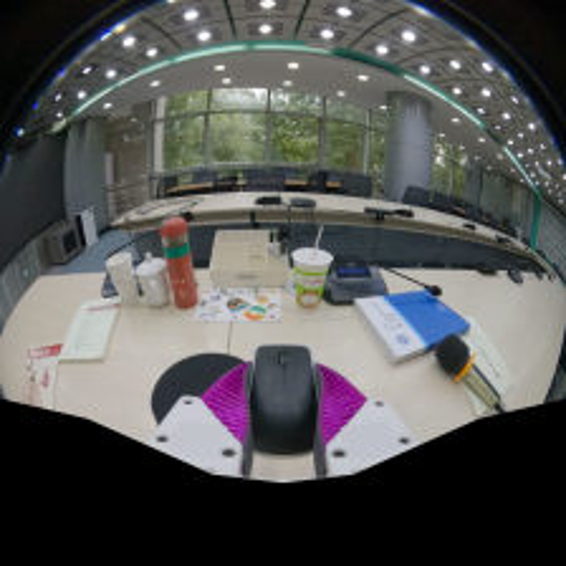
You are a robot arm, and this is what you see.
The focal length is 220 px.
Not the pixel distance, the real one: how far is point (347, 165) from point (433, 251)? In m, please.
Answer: Point (347, 165) and point (433, 251) sit about 3.62 m from each other.
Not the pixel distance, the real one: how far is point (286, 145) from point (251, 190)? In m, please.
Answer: Point (286, 145) and point (251, 190) sit about 2.87 m from each other.
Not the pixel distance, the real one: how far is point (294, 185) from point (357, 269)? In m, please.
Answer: Point (294, 185) and point (357, 269) sit about 2.95 m from each other.
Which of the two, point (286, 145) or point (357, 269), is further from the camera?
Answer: Comparing how far point (286, 145) and point (357, 269) are from the camera, the farther is point (286, 145).
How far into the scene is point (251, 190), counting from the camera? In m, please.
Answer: Point (251, 190) lies at roughly 2.47 m from the camera.
